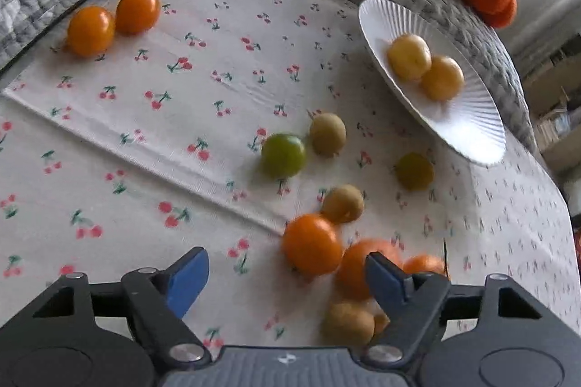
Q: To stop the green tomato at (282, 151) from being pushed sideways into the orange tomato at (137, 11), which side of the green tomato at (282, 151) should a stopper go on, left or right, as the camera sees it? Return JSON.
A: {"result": "left"}
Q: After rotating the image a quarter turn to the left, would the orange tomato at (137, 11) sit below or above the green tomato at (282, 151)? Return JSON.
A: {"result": "below"}
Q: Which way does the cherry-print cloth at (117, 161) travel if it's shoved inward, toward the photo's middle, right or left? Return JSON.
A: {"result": "right"}
